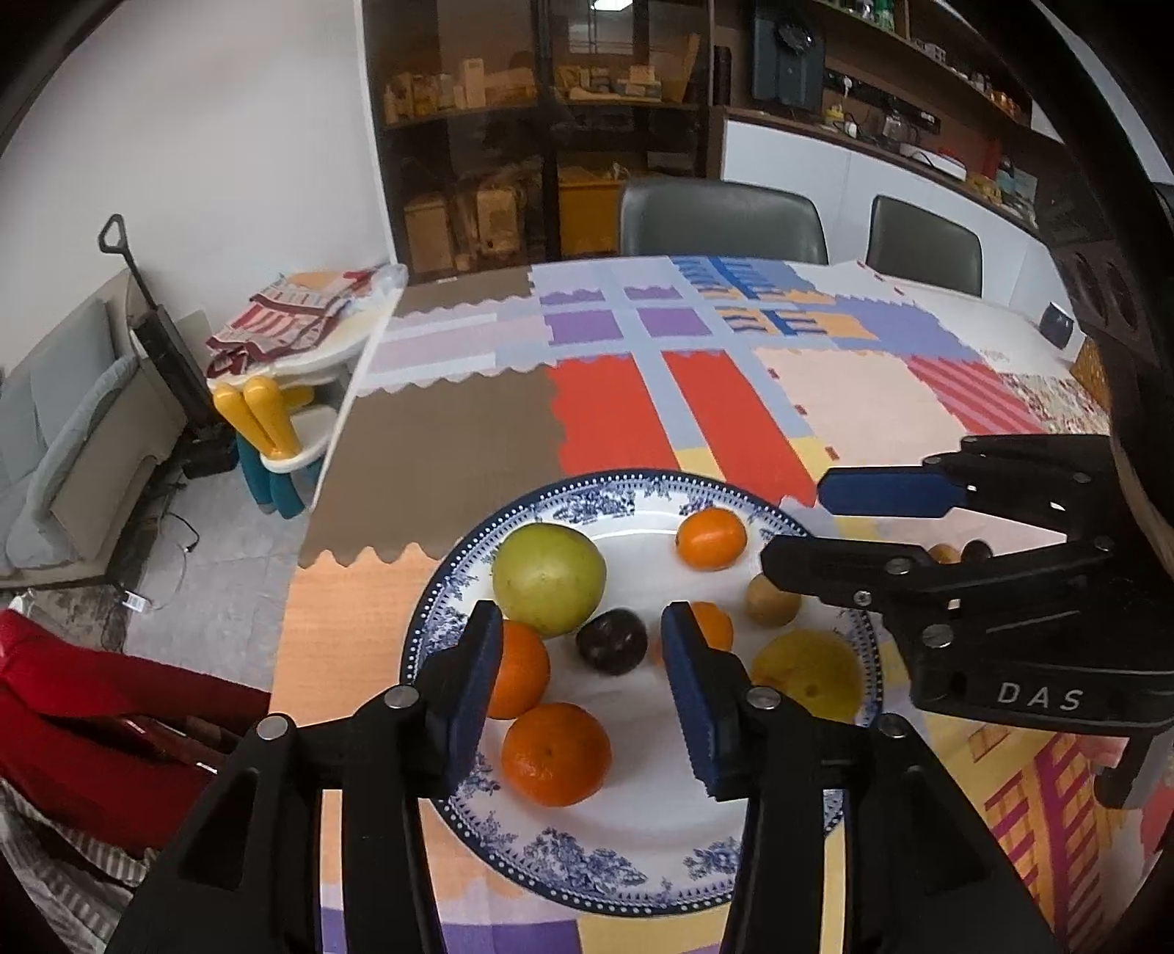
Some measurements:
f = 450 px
Find the depth of the blue-and-white patterned china plate. Answer: 12.7 cm
farther from camera: the dark purple plum or the table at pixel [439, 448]? Answer: The table
How much is the width of the dark purple plum? Answer: 2.9 cm
